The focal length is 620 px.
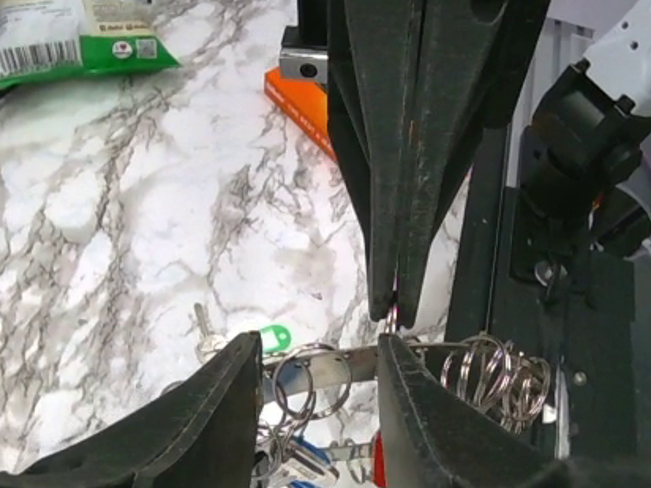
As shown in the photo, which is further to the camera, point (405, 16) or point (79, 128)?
point (79, 128)

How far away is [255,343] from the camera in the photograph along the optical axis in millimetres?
138

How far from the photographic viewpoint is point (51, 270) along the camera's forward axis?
49.6 cm

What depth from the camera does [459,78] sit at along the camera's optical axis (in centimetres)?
14.6

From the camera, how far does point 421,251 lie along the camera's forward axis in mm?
154

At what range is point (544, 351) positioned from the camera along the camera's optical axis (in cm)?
50.2

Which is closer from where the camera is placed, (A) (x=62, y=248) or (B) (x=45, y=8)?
(A) (x=62, y=248)

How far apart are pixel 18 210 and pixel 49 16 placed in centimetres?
17.7

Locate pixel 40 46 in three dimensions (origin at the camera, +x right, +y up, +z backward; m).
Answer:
(-0.253, 0.175, -0.560)

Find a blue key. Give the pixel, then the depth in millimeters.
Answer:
[301, 466], 185 millimeters

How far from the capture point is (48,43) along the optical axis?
1.845 feet

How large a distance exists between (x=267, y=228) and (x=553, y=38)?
17.93 inches

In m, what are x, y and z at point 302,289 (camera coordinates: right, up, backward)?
(-0.019, -0.038, -0.512)

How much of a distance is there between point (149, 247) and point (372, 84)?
40.5cm

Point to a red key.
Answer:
[378, 460]

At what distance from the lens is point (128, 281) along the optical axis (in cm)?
49.8

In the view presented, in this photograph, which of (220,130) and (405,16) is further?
(220,130)

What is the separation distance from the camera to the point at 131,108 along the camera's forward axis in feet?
2.010

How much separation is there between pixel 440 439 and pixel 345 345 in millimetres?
407
